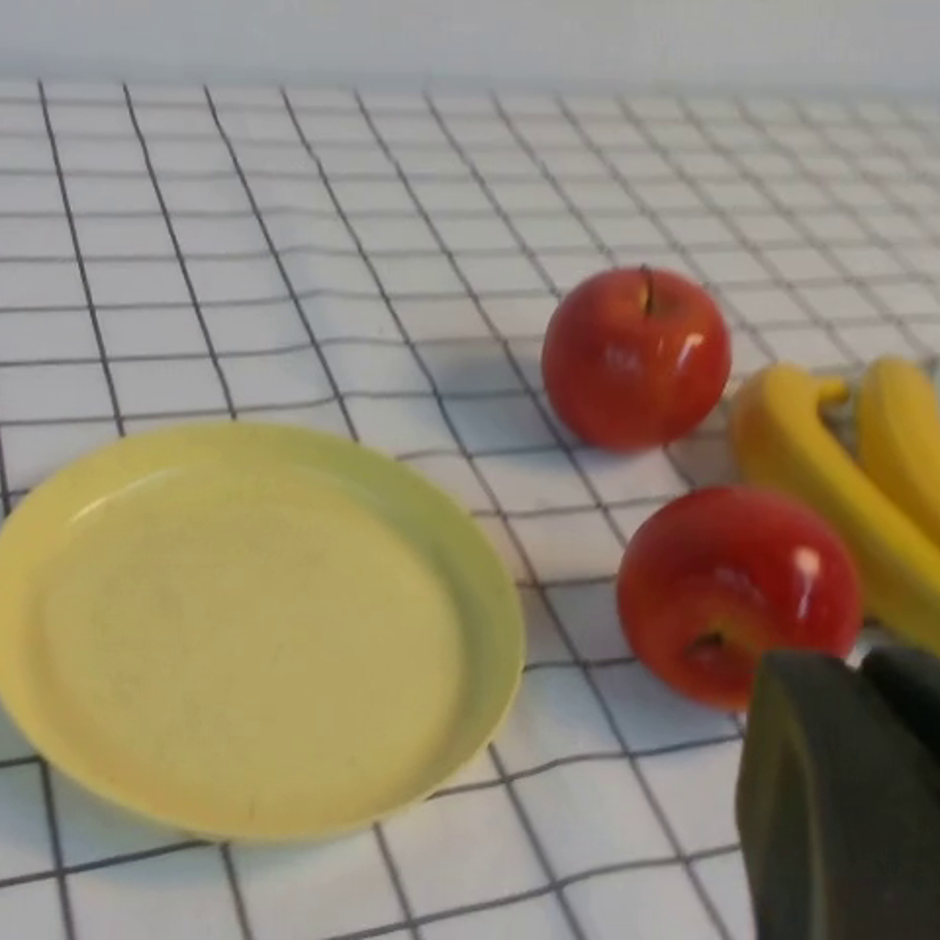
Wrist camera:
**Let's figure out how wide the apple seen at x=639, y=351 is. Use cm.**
~7.4 cm

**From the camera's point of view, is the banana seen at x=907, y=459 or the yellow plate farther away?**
the banana

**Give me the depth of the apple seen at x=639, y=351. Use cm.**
~46.5 cm

